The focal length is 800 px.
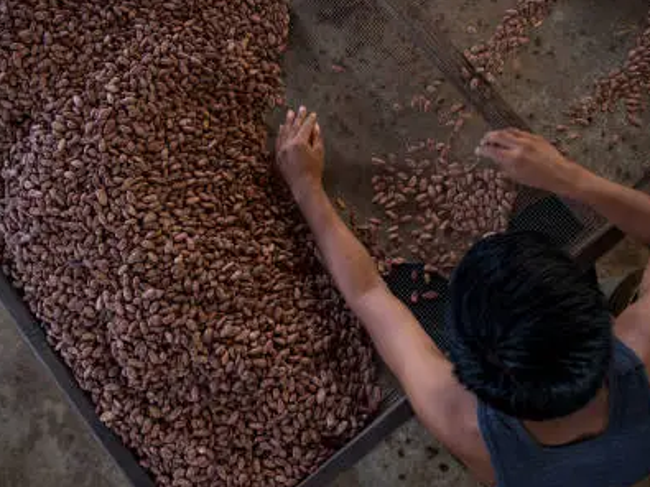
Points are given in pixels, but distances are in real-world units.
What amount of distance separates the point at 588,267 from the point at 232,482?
0.90 m

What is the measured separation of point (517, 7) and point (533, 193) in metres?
0.49

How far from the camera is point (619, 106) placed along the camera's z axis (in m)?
1.98

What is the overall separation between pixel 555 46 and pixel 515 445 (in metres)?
1.09

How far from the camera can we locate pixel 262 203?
1.82 meters

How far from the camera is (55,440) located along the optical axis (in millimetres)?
2421

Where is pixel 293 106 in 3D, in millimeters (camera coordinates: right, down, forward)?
(-75, -332, 1925)

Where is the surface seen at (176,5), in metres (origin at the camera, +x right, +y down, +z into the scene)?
(-0.33, -0.54, 1.79)

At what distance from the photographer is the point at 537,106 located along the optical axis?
2.02m

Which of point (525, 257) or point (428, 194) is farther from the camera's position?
point (428, 194)

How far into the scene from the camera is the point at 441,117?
6.33 ft

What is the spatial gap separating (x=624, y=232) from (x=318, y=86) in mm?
771

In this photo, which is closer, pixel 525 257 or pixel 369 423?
pixel 525 257

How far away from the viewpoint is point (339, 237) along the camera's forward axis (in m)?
1.74

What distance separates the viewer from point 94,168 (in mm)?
1684

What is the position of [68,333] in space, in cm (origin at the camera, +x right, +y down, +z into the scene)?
(-56, 20, 174)

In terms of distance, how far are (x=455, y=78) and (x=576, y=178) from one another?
1.32 ft

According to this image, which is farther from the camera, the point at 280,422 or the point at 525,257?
the point at 280,422

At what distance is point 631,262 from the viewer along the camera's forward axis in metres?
2.38

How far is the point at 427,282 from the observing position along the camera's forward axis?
1.86 m

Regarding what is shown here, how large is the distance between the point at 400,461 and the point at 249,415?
781mm
